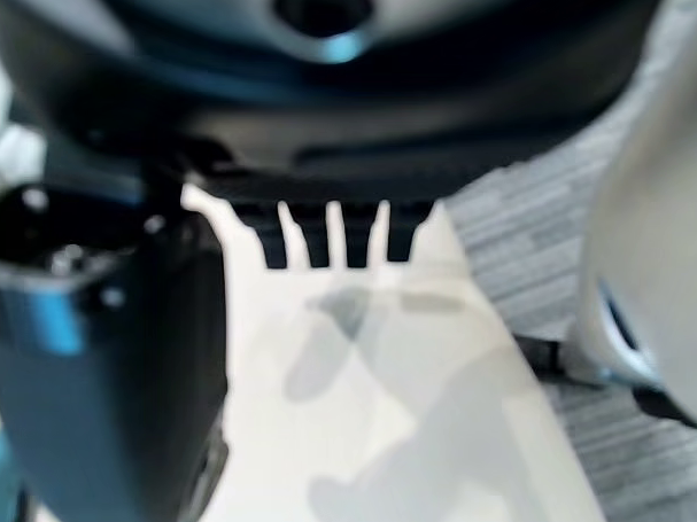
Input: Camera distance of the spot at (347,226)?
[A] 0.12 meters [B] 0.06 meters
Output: [A] 0.12 meters
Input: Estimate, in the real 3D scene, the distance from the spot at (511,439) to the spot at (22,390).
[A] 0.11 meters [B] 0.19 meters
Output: [B] 0.19 meters
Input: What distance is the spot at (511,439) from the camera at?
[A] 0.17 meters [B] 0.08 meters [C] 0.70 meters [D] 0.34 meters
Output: [A] 0.17 meters
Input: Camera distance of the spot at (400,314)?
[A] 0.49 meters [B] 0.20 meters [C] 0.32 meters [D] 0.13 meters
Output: [B] 0.20 meters
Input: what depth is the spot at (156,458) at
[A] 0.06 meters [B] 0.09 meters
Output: [A] 0.06 meters
